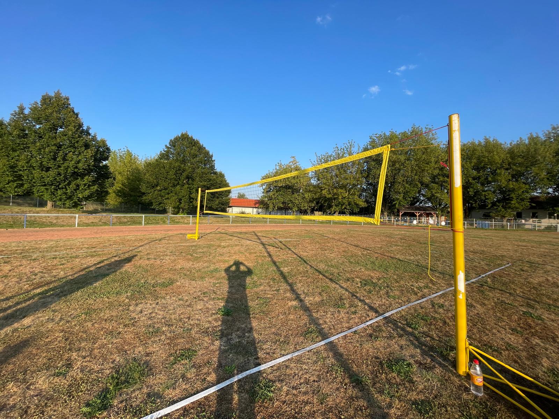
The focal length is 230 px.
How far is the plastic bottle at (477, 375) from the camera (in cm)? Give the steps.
Edge pixels: (475, 359), (478, 395)
Real size ≈ 37.4 cm
Size in the image = √((478 − 475)² + (395 − 359)²) = 36 px
Depth = focal length × real size ÷ size in the image = 230 × 37.4 ÷ 36 = 238.9 cm
